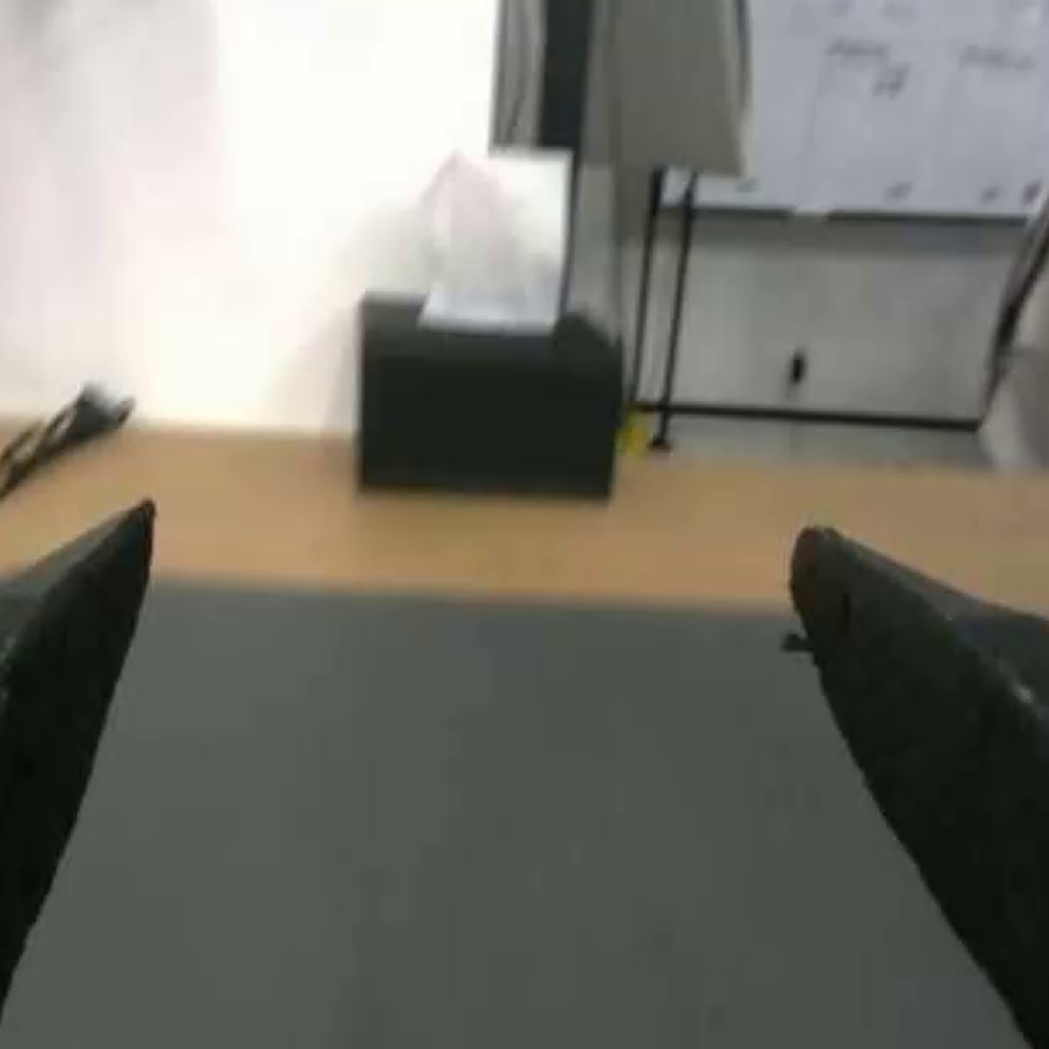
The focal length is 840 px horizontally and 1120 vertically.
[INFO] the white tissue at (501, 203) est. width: 10.4cm
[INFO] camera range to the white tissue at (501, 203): 63.0cm
